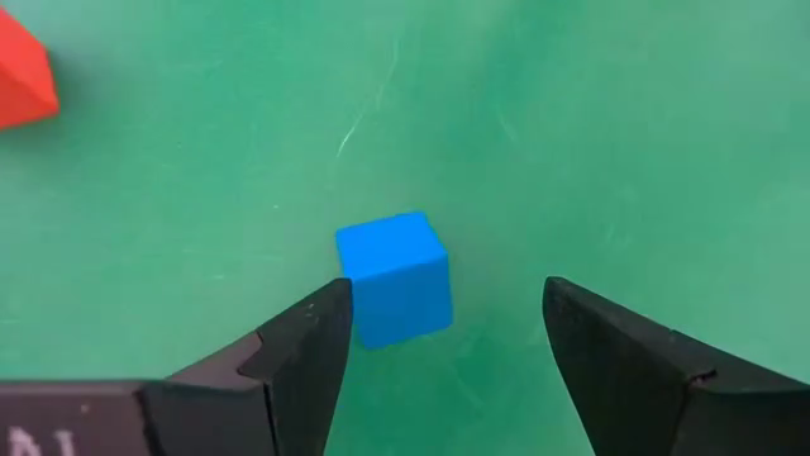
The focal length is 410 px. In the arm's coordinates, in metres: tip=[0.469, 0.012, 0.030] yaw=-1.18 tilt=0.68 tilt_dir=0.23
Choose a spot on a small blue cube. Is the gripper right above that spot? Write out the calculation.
Small blue cube: at (395, 279)
Spot straight below the gripper: (437, 310)
Offset right in the picture ≈ -0.013 m
Offset up in the picture ≈ 0.008 m
Picture right, in the arm's axes = (cos(yaw), sin(yaw)) = (cos(-1.18), sin(-1.18)) = (0.381, -0.925)
Picture up, in the arm's axes = (-sin(yaw), cos(yaw)) = (0.925, 0.381)
Move = offset right × picture right + offset up × picture up = -0.013 × (0.381, -0.925) + 0.008 × (0.925, 0.381) = (0.002, 0.015) m
New position = tip + move = (0.469, 0.012) + (0.002, 0.015) = (0.471, 0.027) m
Length of the move = √(0.002² + 0.015²) = 0.015 m
Lined up (within 0.02 m)? 0.015 < 0.02, so yes
